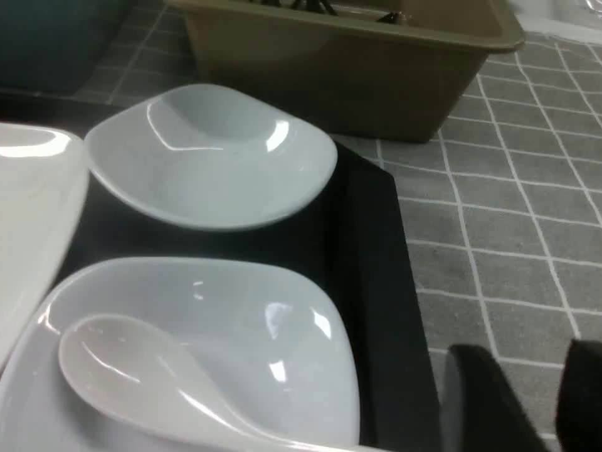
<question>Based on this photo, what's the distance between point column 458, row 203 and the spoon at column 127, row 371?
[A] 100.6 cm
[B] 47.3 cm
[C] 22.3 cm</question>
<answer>[C]</answer>
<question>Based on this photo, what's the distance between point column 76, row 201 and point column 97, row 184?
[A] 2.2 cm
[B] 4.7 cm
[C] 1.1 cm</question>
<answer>[A]</answer>
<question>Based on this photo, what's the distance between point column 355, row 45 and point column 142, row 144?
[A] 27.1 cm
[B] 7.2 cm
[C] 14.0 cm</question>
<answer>[C]</answer>
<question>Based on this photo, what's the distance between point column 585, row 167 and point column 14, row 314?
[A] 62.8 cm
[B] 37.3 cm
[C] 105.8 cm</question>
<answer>[B]</answer>
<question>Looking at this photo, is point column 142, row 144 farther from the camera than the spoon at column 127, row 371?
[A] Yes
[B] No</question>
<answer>[A]</answer>
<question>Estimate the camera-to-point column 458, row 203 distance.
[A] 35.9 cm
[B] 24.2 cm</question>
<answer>[A]</answer>
